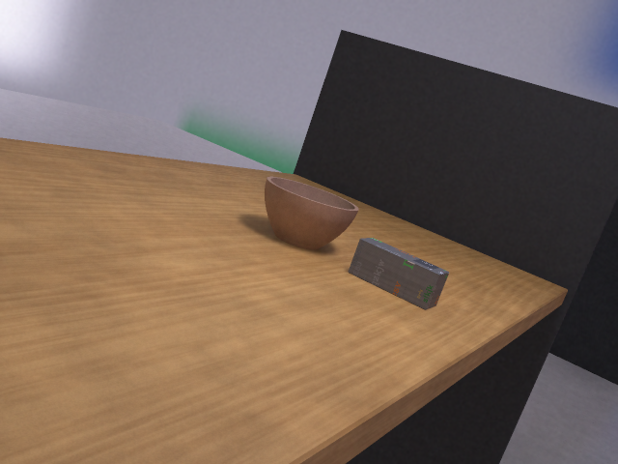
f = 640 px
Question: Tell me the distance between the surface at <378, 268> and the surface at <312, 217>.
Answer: 8.8 cm.

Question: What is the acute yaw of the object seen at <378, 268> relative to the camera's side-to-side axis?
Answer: 31 deg.

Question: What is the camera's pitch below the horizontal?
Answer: 11 deg.

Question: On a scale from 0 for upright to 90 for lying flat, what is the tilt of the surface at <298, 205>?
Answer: 10 deg.

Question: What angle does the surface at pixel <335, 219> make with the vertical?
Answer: 14 deg.

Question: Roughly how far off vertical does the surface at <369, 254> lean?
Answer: 0 deg.

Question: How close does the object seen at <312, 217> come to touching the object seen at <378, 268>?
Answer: 3.2 cm.

